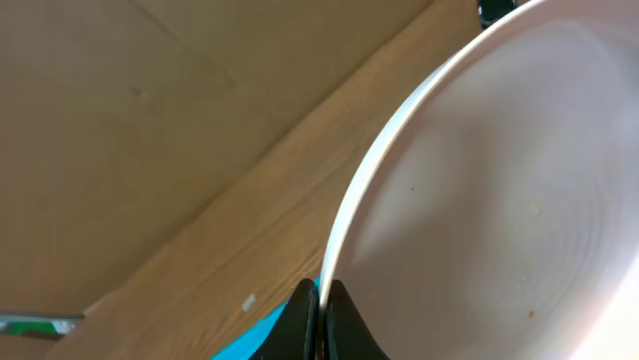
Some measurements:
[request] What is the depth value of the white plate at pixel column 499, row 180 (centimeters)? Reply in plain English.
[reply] Seen from the camera, the white plate at pixel column 499, row 180 lies at a depth of 12.7 centimetres.
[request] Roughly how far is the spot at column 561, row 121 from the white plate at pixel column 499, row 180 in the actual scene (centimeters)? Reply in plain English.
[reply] The spot at column 561, row 121 and the white plate at pixel column 499, row 180 are 3.3 centimetres apart.
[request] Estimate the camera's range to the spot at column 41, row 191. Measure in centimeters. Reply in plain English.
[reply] Measured from the camera, the spot at column 41, row 191 is 52.7 centimetres away.
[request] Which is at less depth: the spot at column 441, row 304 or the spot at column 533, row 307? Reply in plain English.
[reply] Weighing the spot at column 441, row 304 against the spot at column 533, row 307 for camera distance, the nearer is the spot at column 441, row 304.
